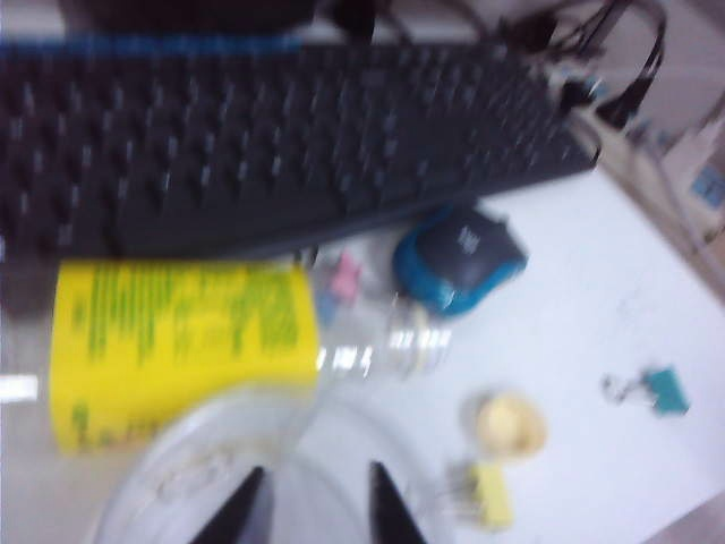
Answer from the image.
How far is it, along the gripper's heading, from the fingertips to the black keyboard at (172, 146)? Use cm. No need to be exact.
18 centimeters
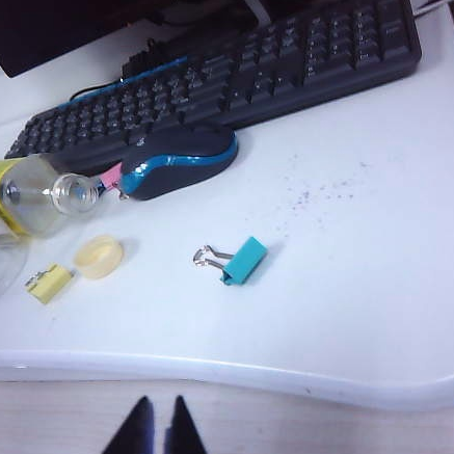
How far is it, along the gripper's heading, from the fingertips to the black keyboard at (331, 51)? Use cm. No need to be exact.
32 centimeters
